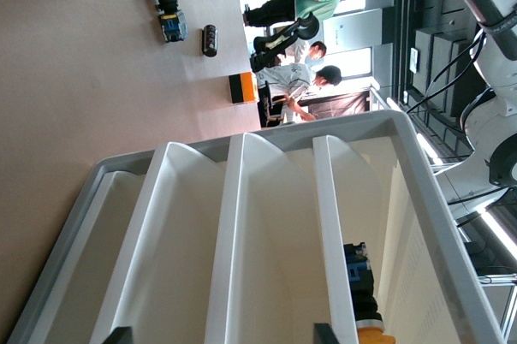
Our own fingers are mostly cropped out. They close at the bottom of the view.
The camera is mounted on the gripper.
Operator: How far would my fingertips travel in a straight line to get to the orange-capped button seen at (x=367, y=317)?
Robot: 123 mm.
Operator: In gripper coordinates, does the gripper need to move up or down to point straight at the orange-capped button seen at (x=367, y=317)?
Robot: Down.
